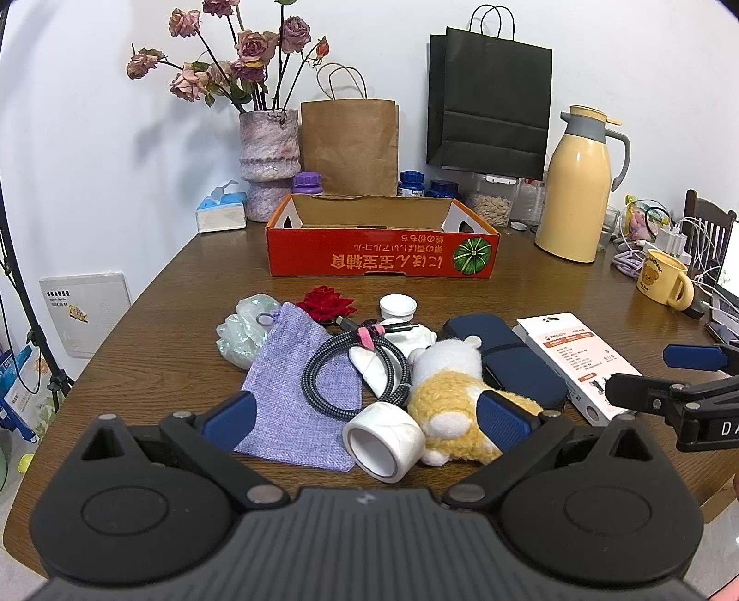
white tape roll pixel: (383,441)
wooden table visible: YES
plush toy visible: YES
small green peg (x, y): Not found
range to the point at (387,461): 0.204 metres
the red cardboard box depth: 0.465 metres
